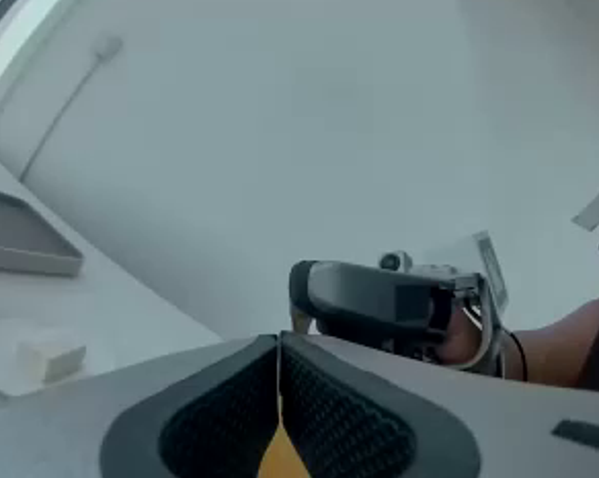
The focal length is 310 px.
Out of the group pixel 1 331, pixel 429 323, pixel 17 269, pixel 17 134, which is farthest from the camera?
pixel 17 134

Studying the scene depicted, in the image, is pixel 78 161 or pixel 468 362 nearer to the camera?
pixel 468 362

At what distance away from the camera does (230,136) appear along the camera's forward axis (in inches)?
30.91

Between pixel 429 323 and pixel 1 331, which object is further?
pixel 1 331

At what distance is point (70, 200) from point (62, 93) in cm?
37.8

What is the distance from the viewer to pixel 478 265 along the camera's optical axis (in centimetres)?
21.9

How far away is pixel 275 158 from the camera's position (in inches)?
31.05

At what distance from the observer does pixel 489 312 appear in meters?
0.196

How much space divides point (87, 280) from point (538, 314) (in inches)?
43.85

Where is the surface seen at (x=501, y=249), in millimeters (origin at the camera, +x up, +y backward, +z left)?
(-44, -815, -568)

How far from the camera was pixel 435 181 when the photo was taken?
81.4cm

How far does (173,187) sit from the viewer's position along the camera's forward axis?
766 millimetres

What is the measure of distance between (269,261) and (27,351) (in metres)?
0.600

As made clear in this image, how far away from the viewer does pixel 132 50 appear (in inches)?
30.80

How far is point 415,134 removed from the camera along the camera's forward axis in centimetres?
81.8

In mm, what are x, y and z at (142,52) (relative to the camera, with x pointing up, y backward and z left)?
(580, -784, 493)

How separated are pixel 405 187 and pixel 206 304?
596 mm

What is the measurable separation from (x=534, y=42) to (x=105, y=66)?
154.3 centimetres

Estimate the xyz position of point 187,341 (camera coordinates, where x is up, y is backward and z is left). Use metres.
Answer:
(-0.166, -0.468, 0.172)

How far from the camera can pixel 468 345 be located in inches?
7.78

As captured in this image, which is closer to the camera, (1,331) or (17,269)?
(1,331)

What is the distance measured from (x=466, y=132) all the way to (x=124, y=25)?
1.164 m

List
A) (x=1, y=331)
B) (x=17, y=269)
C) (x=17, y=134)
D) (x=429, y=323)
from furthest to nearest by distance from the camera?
(x=17, y=134), (x=17, y=269), (x=1, y=331), (x=429, y=323)
